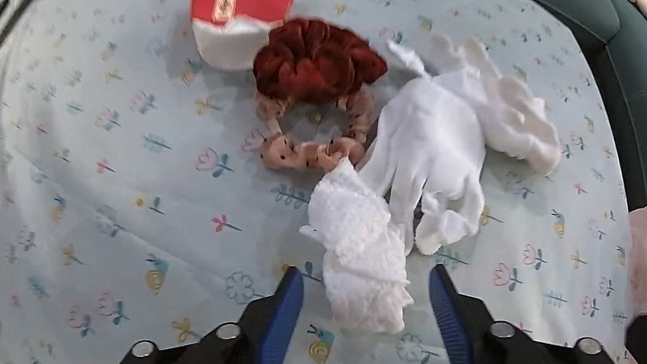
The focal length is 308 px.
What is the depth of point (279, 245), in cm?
15.8
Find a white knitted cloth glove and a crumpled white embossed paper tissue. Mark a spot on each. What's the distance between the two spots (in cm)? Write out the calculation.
White knitted cloth glove: pixel (434, 151), depth: about 16.3 cm
Crumpled white embossed paper tissue: pixel (364, 261), depth: about 13.3 cm
Gap across the image: about 6.4 cm
Depth gap = 16.3 - 13.3 = 3.0 cm
Distance = sqrt(gap across the image^2 + depth gap^2) = sqrt(6.4^2 + 3.0^2) = 7.1 cm
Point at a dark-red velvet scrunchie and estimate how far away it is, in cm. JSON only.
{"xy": [319, 62], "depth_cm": 15.0}
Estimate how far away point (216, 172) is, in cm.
16.3
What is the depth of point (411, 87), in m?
0.173
